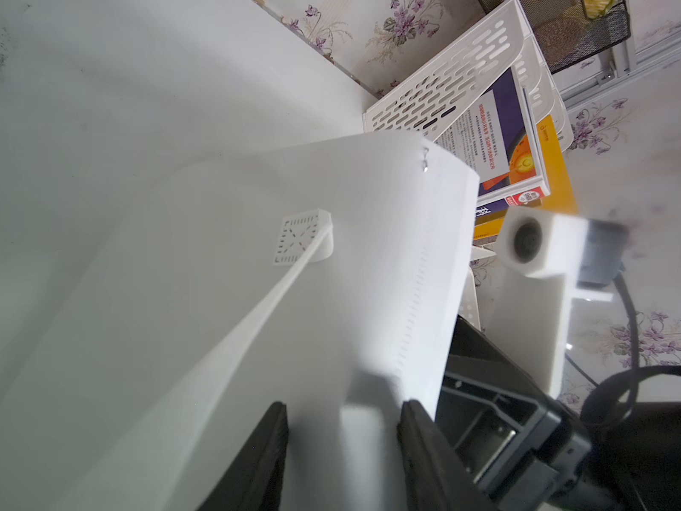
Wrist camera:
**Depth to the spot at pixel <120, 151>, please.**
27.5 cm.

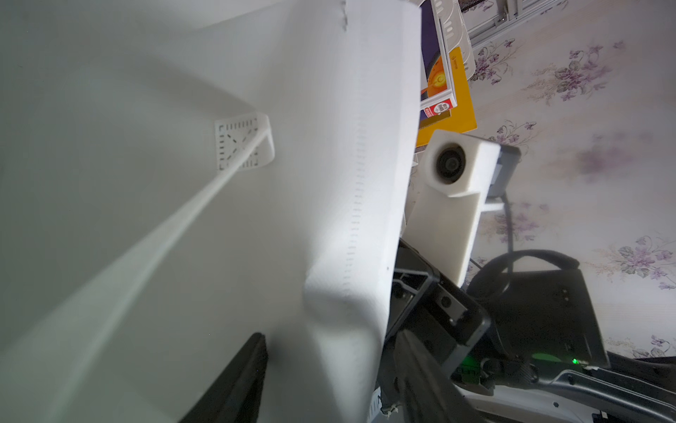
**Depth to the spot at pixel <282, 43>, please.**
8.2 cm.

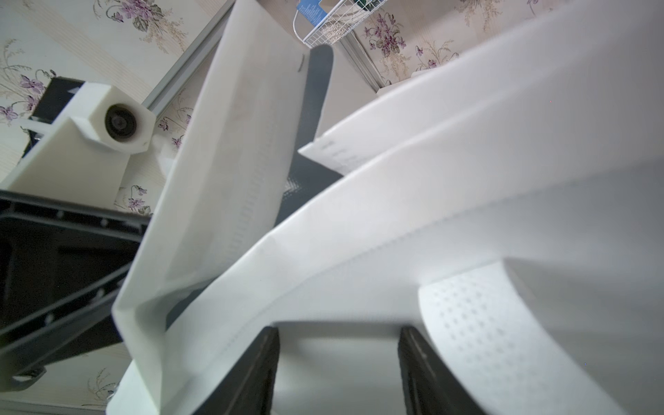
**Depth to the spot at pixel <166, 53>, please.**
47.2 cm.

